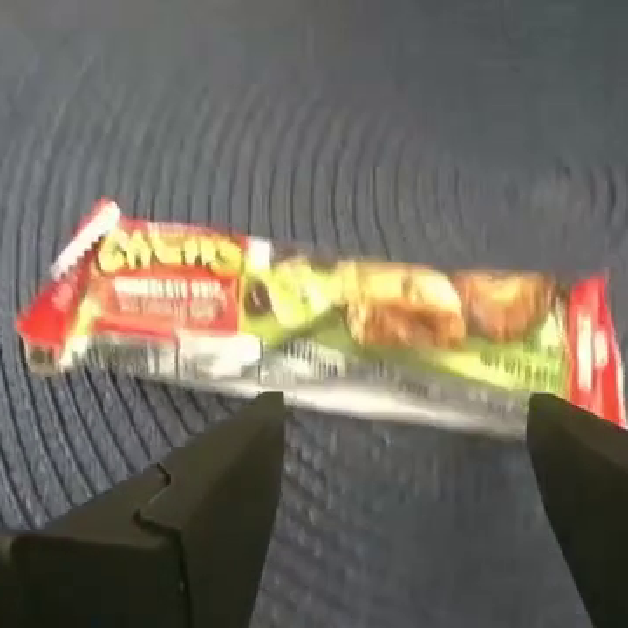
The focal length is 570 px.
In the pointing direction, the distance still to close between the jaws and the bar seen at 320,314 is 2 cm.
